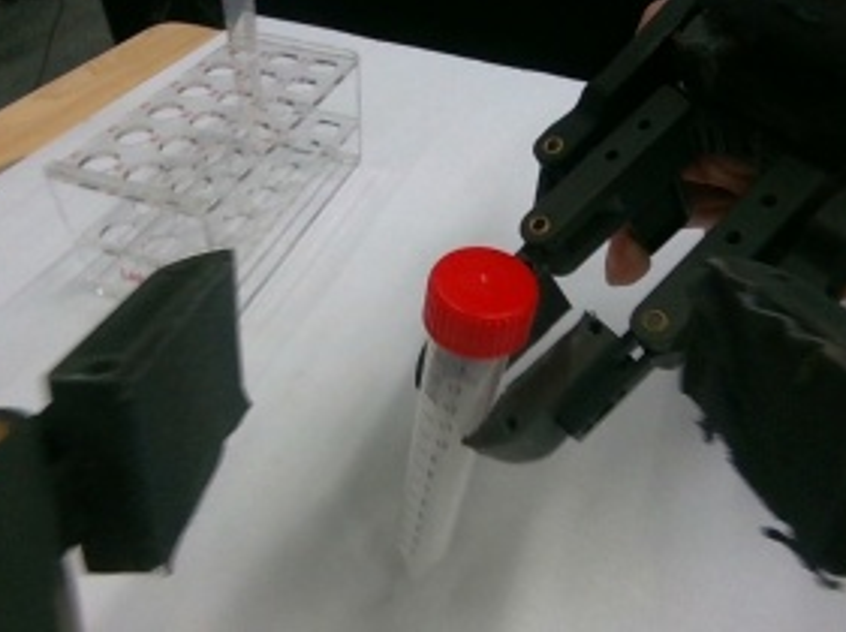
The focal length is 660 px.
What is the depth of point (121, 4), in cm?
136.4
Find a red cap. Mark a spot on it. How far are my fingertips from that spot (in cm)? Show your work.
Where the fingertips would meet: pixel (459, 315), depth ≈ 11.4 cm
Red cap: pixel (480, 293), depth ≈ 12.1 cm
Forward = object depth − fingertip depth = 12.1 − 11.4 = 0.7 cm
Right of the fingertips ≈ 0.5 cm
Down from the fingertips ≈ -0.4 cm
Straight-line distance = √(forward² + right² + down²) = √(0.7² + 0.5² + (-0.4)²) = 0.9 cm
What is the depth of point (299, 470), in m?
0.255
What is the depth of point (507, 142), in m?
0.430
